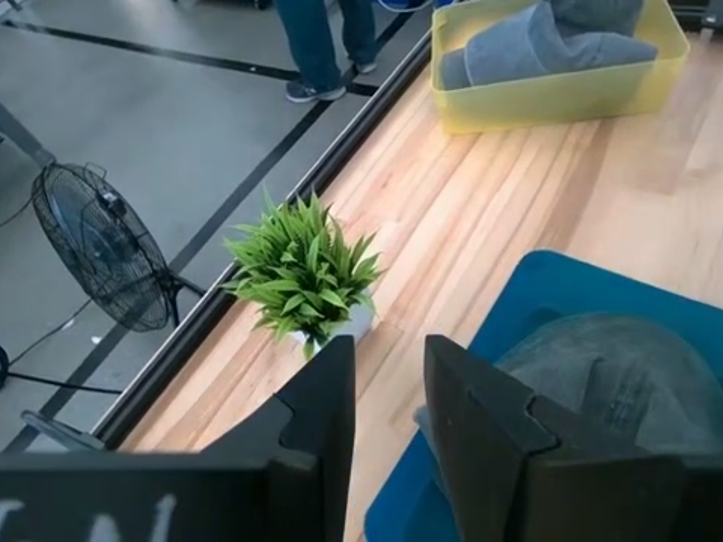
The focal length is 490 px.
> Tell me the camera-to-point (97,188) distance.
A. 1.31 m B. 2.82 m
A.
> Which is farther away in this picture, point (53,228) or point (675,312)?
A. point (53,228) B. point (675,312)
A.
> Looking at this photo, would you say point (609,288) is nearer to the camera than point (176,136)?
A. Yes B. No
A.
